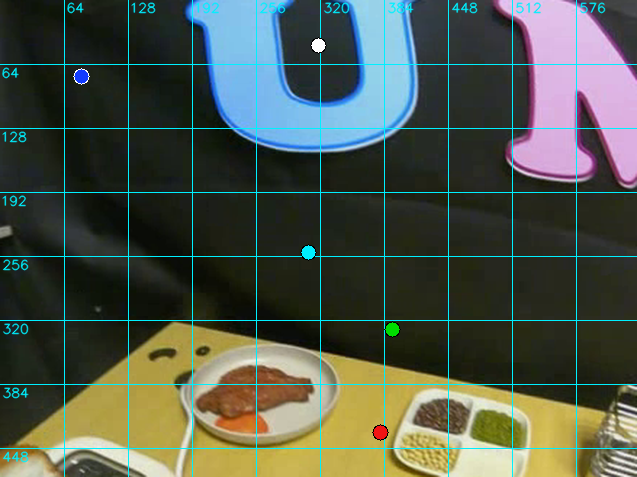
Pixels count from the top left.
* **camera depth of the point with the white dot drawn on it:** 0.621 m
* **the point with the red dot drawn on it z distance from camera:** 0.532 m
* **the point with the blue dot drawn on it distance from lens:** 0.758 m
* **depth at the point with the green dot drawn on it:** 0.720 m
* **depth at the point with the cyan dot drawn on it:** 0.734 m
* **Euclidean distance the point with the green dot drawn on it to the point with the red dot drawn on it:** 0.219 m
